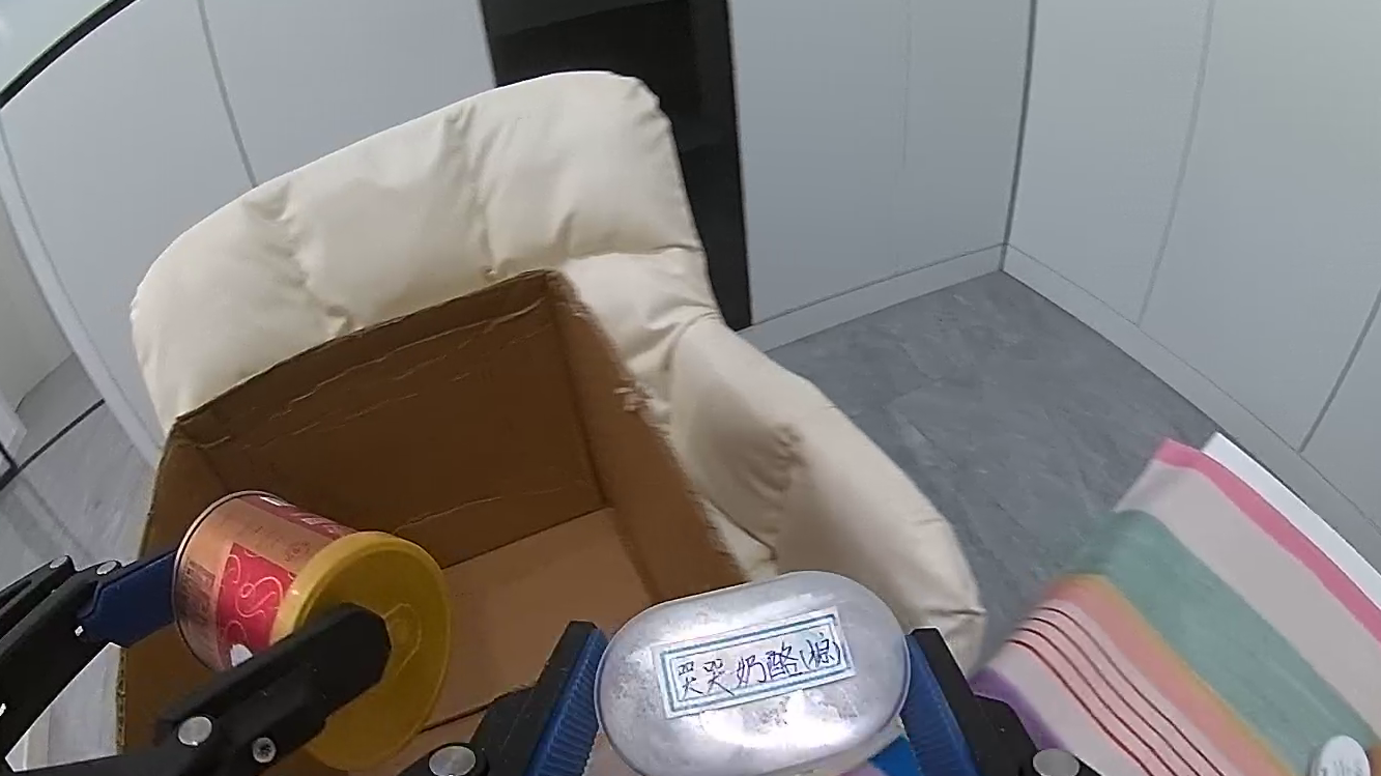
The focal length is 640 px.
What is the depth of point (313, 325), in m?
0.439
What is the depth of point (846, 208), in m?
1.188
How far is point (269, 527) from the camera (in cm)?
11.8
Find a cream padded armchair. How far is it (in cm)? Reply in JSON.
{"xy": [562, 170], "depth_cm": 46.7}
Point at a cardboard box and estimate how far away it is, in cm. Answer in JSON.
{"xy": [481, 427], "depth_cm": 41.2}
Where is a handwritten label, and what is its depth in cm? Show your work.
Location: (769, 661)
Opposite edges: (661, 686), (846, 643)
Span in the image = √((846 - 661)² + (686 - 643)²) = 190 px
Physical span ≈ 3.4 cm
Depth = focal length · physical span / span in the image = 640 · 3.4 / 190 = 11.5 cm
